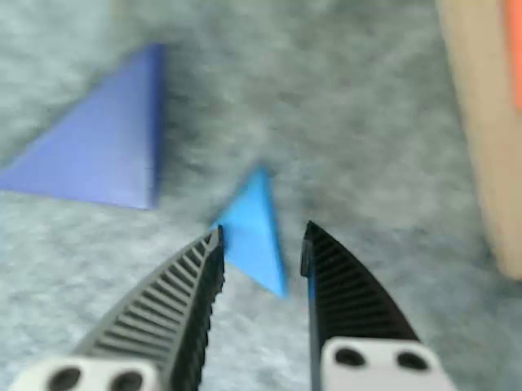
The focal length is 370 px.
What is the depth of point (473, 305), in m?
0.145
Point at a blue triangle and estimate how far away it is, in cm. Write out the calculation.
Position in the image: (249, 223)
Edges: (225, 239), (276, 231)
Apparent span = sqrt((276 - 225)**2 + (239 - 231)**2) = 52 px
Actual span ~ 1.7 cm
Distance from the camera = focal length * actual span / apparent span = 370 * 1.7 / 52 = 12.1 cm
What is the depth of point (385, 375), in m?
0.069
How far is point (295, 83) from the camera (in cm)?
10.1
